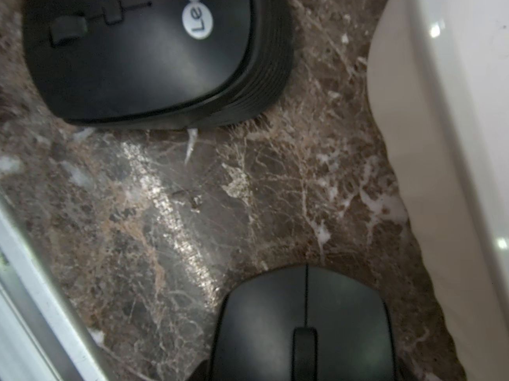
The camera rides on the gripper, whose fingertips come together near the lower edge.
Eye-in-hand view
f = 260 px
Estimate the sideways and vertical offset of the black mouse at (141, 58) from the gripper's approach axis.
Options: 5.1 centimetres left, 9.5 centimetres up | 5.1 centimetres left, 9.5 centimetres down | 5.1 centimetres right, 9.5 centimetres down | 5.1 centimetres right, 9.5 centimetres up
5.1 centimetres left, 9.5 centimetres up
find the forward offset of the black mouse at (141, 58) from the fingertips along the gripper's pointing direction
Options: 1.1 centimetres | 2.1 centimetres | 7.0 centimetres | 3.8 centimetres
3.8 centimetres
